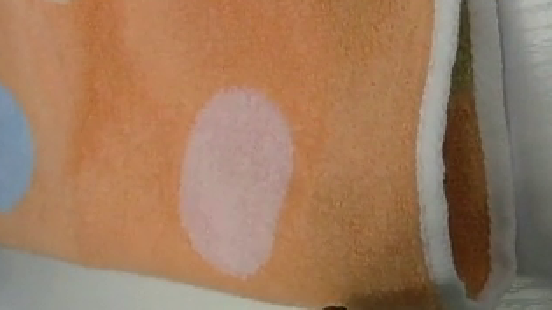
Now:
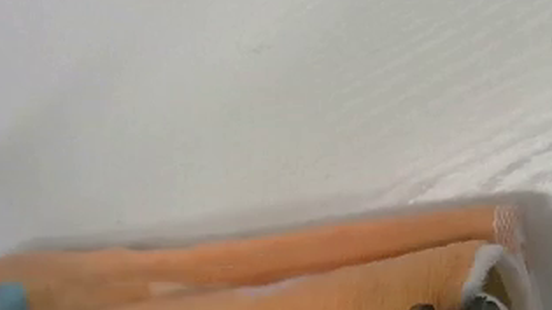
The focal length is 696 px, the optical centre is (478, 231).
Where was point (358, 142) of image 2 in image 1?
out of view
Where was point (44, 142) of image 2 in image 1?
out of view
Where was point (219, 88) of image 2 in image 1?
out of view
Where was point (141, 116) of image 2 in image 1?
out of view
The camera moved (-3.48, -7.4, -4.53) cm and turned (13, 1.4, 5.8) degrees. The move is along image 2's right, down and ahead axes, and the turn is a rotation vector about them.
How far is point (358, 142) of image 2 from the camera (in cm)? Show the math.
Same point in image 1: out of view, so can't triangulate
Estimated depth ≈ 20.1 cm
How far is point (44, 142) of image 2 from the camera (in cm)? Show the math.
Same point in image 1: out of view, so can't triangulate
Estimated depth ≈ 26.4 cm
